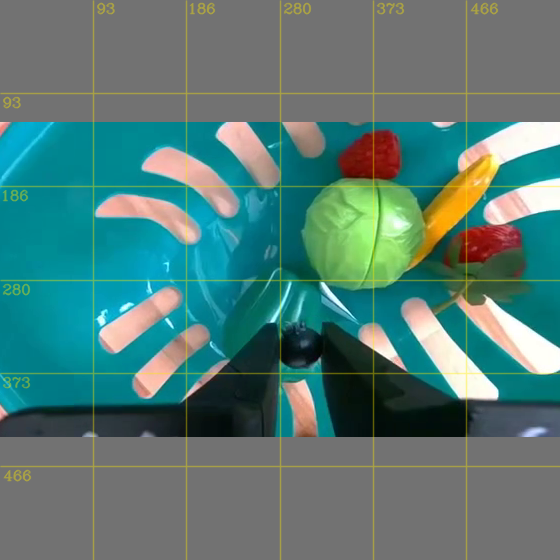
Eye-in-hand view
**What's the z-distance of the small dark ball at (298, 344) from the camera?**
10.2 centimeters

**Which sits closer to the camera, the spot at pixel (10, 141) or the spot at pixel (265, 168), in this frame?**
The spot at pixel (10, 141)

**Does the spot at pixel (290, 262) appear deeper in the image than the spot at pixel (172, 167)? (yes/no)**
Yes

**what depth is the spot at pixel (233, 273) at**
17.9 centimeters

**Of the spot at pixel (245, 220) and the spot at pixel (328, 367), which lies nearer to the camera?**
The spot at pixel (328, 367)

